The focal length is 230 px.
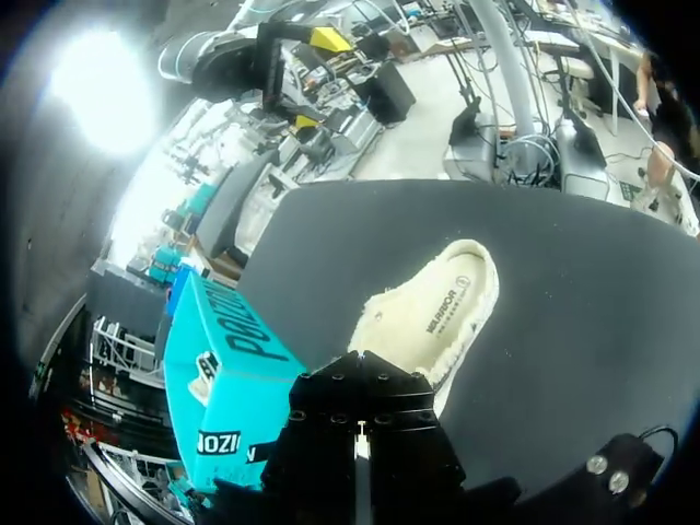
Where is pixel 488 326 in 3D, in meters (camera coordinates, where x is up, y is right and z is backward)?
(-0.061, 0.139, -0.214)

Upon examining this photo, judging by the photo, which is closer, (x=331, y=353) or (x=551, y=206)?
(x=551, y=206)

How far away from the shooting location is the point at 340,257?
391 mm

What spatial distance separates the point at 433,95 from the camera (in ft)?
5.64

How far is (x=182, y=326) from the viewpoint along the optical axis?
0.47 metres

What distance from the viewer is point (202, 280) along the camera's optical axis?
0.45 metres

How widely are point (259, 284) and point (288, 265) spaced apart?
10.7 cm

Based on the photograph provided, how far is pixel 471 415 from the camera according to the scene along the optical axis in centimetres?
18.3

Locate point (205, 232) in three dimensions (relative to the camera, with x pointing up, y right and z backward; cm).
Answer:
(25.9, -106.9, -133.2)

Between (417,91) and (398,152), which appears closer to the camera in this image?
(398,152)

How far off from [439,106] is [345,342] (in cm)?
216.1

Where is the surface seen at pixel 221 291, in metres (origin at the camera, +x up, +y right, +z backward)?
(-0.051, -0.321, -0.470)

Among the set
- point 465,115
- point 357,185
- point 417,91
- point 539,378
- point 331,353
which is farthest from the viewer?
point 417,91

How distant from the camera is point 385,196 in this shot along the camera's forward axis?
15.36 inches

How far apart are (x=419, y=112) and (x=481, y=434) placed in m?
2.29

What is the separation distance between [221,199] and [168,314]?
0.92 meters

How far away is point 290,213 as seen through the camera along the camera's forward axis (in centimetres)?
57.6

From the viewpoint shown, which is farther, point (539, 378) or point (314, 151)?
point (314, 151)

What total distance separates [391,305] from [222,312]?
12.33 inches

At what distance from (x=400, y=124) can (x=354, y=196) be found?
6.004 feet

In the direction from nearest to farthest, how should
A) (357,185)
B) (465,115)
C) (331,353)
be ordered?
(331,353)
(357,185)
(465,115)

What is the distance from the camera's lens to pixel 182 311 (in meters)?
0.46

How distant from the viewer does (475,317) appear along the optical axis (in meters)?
0.17
